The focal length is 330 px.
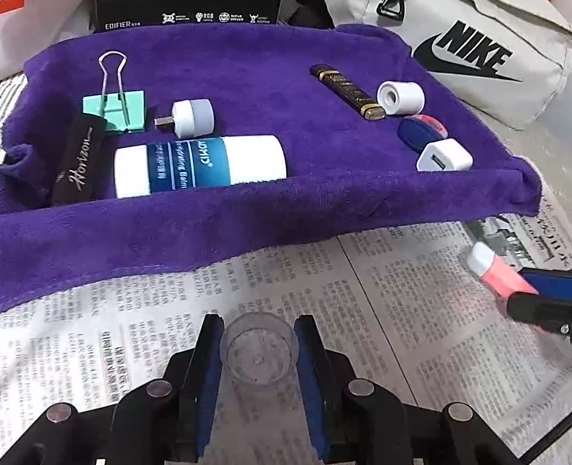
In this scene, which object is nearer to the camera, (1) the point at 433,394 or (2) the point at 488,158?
(1) the point at 433,394

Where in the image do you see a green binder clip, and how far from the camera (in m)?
(114, 102), 0.179 m

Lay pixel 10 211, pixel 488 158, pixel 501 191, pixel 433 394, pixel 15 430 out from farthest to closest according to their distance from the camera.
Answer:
1. pixel 488 158
2. pixel 501 191
3. pixel 433 394
4. pixel 10 211
5. pixel 15 430

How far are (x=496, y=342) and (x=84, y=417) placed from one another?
0.641 ft

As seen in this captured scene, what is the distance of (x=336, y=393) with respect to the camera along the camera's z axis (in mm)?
79

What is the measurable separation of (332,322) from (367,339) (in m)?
0.02

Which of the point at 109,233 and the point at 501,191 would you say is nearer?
the point at 109,233

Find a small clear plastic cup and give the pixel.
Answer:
(258, 347)

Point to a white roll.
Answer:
(400, 96)

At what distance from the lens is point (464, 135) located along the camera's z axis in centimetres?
24.7

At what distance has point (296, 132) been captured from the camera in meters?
0.22

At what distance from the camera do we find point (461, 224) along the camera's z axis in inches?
8.14

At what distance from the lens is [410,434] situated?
0.220 feet

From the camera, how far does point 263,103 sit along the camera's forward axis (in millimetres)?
232

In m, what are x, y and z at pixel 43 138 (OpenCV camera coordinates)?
(-0.137, -0.055, 0.149)

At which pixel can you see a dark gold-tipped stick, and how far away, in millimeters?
[345,91], 256 millimeters

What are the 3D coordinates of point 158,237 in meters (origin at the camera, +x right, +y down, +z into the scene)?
(-0.052, 0.002, 0.129)

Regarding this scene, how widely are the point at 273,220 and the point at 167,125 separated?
9.3 cm

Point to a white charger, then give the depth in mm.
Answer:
(444,155), 201 mm

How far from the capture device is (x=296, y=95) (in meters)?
0.25

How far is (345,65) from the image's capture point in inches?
11.69

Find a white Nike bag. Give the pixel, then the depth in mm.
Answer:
(458, 27), 281 mm

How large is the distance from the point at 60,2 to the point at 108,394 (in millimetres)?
337
